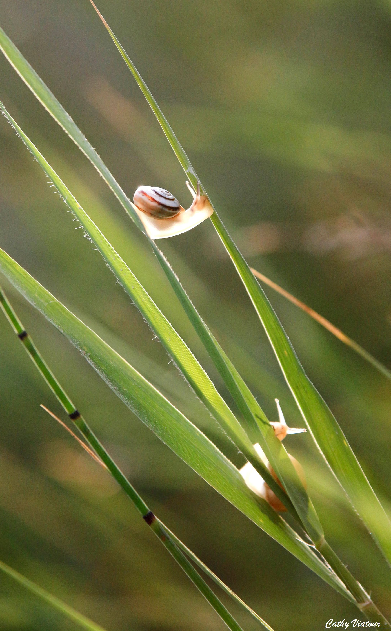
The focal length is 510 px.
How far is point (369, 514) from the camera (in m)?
0.091
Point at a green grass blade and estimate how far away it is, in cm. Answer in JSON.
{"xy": [251, 415], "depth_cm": 8.4}
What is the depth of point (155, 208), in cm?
12.1
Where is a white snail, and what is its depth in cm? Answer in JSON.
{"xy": [258, 479], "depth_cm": 9.6}
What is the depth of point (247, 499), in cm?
8.9
